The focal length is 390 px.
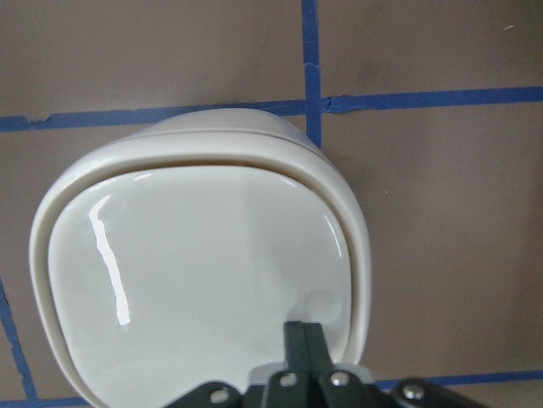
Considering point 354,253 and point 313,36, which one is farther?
point 313,36

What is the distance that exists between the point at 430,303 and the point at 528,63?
7.35 inches

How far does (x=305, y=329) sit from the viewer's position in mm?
150

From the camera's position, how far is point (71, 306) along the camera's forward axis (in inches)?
5.84

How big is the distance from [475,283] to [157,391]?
0.836 feet

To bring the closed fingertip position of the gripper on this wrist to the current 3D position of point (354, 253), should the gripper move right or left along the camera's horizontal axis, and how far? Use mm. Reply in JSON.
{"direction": "right", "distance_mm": 18}

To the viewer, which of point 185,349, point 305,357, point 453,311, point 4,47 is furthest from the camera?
point 453,311

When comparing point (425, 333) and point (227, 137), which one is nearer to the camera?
point (227, 137)

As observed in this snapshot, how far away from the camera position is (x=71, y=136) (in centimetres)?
26.3

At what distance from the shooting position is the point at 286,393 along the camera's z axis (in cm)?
10.7

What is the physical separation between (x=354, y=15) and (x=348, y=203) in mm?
154

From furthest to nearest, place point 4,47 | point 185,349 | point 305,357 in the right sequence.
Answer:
1. point 4,47
2. point 185,349
3. point 305,357

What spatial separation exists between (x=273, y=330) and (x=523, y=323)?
0.272 m

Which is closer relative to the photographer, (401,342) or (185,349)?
(185,349)

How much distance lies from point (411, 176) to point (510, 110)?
3.06 inches

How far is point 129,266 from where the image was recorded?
143mm

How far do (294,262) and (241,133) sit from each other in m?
0.051

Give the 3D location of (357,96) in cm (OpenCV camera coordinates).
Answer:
(5.3, -6.9, 25.9)

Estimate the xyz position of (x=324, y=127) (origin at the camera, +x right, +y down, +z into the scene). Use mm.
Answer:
(32, -50, 265)

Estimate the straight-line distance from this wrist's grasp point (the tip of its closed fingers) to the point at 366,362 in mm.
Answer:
202

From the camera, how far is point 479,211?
0.289 meters

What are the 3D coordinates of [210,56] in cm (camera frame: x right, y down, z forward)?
(-4.2, -9.2, 24.8)

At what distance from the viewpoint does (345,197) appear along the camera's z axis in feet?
0.465

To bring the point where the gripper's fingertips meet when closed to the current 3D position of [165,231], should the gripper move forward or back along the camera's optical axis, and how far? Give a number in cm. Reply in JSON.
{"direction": "back", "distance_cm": 2.1}

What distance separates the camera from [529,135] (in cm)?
27.1

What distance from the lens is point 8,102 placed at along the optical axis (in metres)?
0.254

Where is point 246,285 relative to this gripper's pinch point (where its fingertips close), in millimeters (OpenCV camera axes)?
(-22, -29, -12)
